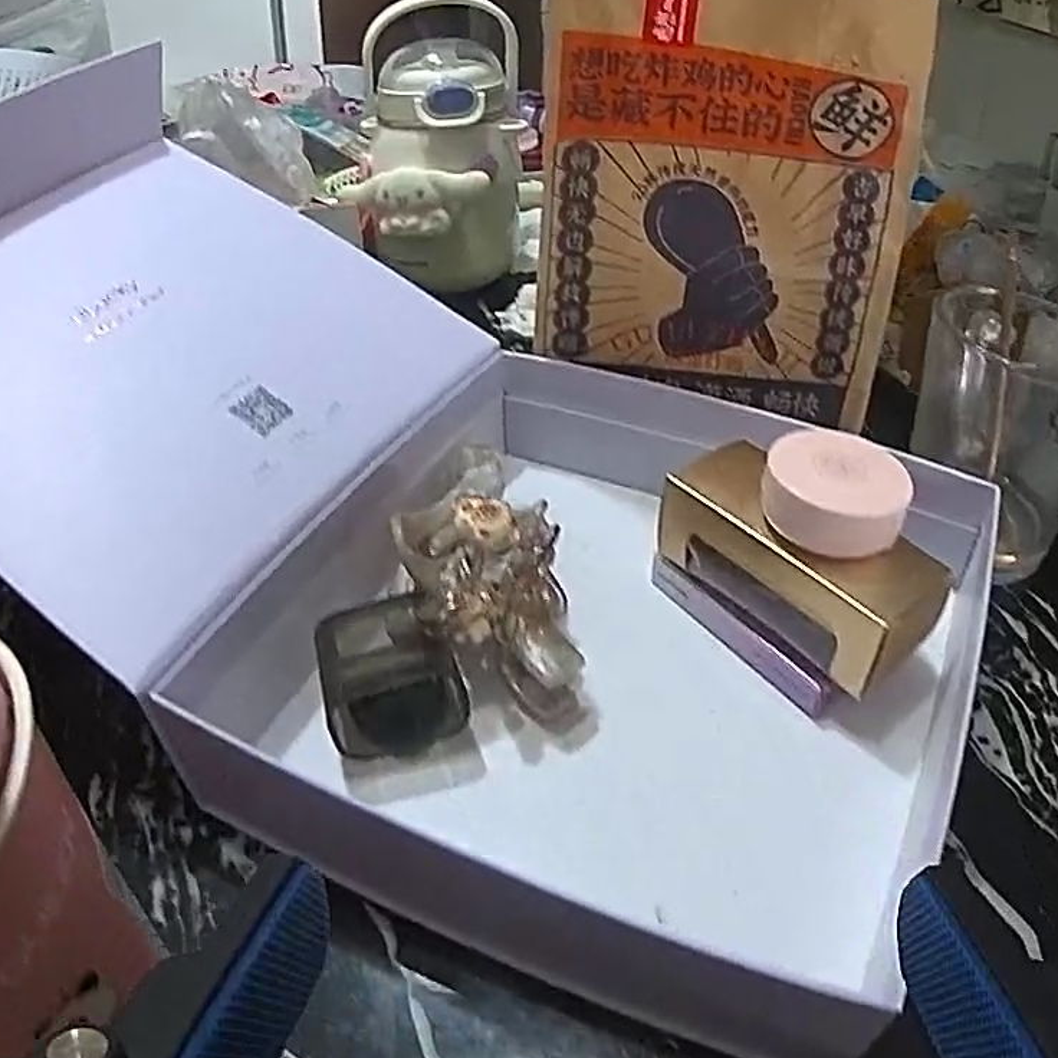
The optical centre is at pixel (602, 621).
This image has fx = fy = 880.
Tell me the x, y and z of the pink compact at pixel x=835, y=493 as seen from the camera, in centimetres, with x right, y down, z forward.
(7.3, -4.4, 27.2)
